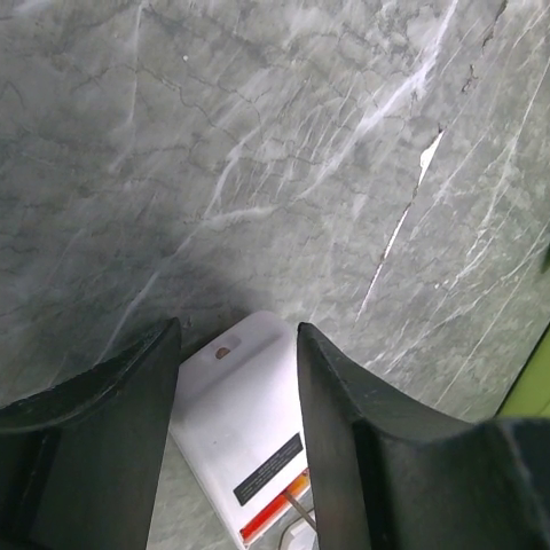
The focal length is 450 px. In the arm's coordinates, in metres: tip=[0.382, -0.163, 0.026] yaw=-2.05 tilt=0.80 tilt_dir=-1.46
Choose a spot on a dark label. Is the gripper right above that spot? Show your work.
Dark label: at (287, 453)
Where the gripper would land: (209, 311)
Offset right in the image ≈ 0.014 m
Offset up in the image ≈ -0.056 m
Image right, in the arm's axes = (cos(yaw), sin(yaw)) = (cos(-2.05), sin(-2.05)) = (-0.461, -0.887)
Image up, in the arm's axes = (-sin(yaw), cos(yaw)) = (0.887, -0.461)
Move = offset right * image right + offset up * image up = 0.014 * (-0.461, -0.887) + (-0.056) * (0.887, -0.461) = (-0.056, 0.013) m
New position = tip + move = (0.382, -0.163) + (-0.056, 0.013) = (0.326, -0.150) m
Distance to move = sqrt((-0.056)^2 + 0.013^2) = 0.057 m
Lined up (within 0.02 m)? 0.057 >= 0.02, so no
